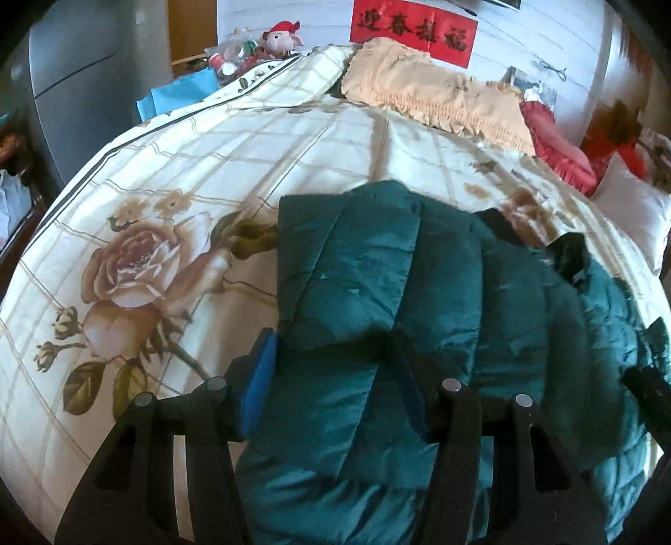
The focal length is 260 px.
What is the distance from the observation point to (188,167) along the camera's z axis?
0.303m

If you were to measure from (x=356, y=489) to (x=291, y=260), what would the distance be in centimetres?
12.6

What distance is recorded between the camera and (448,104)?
23.22 inches

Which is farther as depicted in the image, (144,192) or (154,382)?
(144,192)

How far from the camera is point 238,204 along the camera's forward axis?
10.00 inches

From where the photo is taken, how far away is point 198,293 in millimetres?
183

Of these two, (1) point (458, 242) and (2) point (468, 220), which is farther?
(2) point (468, 220)

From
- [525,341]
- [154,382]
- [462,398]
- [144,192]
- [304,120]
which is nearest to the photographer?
[462,398]

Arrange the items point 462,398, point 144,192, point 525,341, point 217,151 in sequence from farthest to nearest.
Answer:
point 217,151 > point 144,192 > point 525,341 > point 462,398

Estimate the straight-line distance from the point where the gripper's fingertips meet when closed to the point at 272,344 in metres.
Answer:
0.033

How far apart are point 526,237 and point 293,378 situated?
317 millimetres

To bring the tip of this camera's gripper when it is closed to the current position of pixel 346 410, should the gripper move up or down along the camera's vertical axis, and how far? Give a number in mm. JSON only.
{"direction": "down", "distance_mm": 25}

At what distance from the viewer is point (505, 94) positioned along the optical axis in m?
0.631

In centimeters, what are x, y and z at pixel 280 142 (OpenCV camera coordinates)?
(-7.8, -20.1, 35.1)

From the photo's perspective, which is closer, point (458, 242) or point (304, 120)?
point (458, 242)

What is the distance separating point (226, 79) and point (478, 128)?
84.9 centimetres

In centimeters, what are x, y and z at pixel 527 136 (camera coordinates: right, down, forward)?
(63.3, -44.9, 56.6)

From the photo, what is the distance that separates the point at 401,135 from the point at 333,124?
122 millimetres

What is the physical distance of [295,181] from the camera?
0.282 meters

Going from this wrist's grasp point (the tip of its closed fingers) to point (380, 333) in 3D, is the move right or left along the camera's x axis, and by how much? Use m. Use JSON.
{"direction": "right", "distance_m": 0.023}

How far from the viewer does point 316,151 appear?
33.3cm

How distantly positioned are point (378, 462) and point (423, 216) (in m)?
0.154

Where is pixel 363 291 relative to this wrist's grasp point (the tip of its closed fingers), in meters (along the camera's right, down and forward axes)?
(0.016, -0.026, 0.000)

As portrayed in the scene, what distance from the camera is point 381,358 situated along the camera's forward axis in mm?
114

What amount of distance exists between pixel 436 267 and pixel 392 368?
2.58 inches

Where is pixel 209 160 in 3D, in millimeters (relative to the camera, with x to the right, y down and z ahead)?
(-176, -164, 315)

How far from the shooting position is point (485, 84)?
66.7 centimetres
